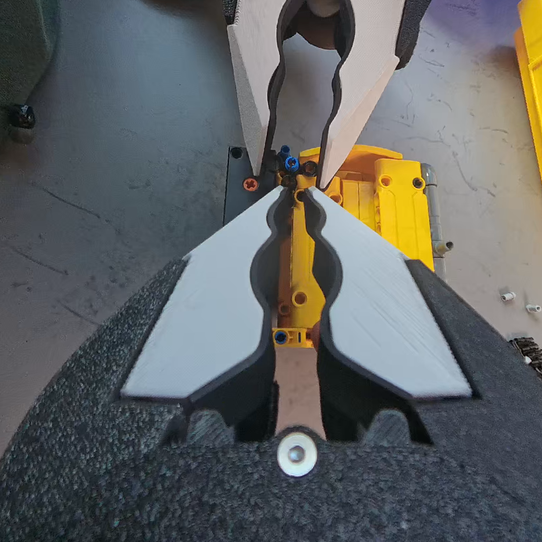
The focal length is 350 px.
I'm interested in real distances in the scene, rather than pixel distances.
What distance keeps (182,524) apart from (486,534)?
0.125ft

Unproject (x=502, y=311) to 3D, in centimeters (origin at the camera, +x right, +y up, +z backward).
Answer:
(18.3, -2.9, -27.1)

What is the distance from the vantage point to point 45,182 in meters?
0.221

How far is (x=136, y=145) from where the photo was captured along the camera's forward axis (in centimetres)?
23.2

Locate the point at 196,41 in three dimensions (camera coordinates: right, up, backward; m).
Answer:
(-0.054, 0.171, -0.246)

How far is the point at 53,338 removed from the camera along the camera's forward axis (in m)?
0.215

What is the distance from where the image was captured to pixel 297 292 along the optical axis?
15.8 cm

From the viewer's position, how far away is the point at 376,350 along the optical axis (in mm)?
73

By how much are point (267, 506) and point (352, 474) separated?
12 mm

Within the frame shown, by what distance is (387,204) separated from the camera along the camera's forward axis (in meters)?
0.159

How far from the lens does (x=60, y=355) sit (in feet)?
0.705

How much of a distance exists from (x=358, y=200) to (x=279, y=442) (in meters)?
0.131

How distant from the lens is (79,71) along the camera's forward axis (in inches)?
9.04

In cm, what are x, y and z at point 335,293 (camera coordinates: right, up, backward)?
(1.7, -0.5, -9.2)

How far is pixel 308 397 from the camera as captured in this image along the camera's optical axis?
0.237m
